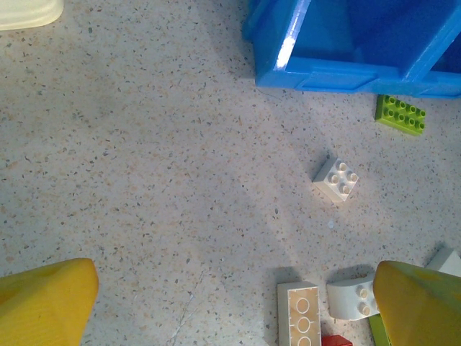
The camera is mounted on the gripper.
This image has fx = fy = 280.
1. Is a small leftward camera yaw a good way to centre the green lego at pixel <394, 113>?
no
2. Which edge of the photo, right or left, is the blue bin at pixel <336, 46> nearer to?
right
